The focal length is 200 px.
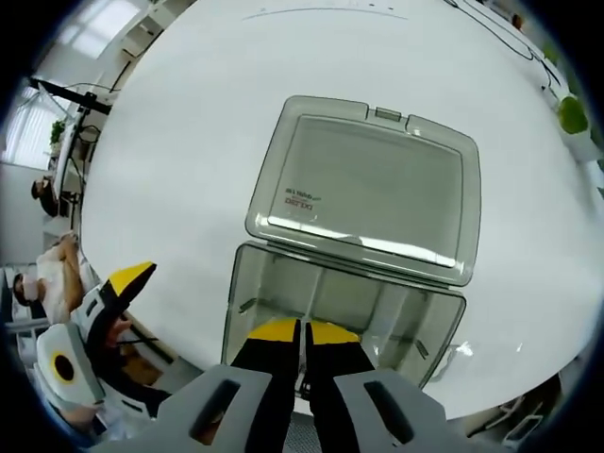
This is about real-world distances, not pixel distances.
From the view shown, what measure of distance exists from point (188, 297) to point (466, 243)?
10.50 inches

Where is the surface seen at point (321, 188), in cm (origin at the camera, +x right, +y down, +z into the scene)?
(1.3, -2.9, 13.4)

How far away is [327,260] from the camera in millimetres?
120

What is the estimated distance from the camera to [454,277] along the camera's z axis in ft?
0.335

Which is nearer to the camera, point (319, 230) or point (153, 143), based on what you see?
point (319, 230)

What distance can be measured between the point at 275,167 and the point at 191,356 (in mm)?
249

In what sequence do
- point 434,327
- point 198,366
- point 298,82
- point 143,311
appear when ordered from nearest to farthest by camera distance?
point 434,327 → point 298,82 → point 198,366 → point 143,311

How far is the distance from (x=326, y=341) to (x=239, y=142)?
0.185 meters

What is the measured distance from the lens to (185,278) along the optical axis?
0.190m

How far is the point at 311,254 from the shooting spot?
0.406 feet

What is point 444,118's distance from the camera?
136 millimetres

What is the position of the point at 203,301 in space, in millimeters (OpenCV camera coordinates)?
(-106, 76, 184)

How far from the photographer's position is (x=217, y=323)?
0.592ft

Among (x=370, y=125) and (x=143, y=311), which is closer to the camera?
(x=370, y=125)

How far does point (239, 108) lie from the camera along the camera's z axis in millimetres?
181

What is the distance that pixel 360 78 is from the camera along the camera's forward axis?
0.505 feet

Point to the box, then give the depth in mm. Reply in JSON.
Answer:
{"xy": [236, 302], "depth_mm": 130}

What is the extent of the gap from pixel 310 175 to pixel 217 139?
0.124 m
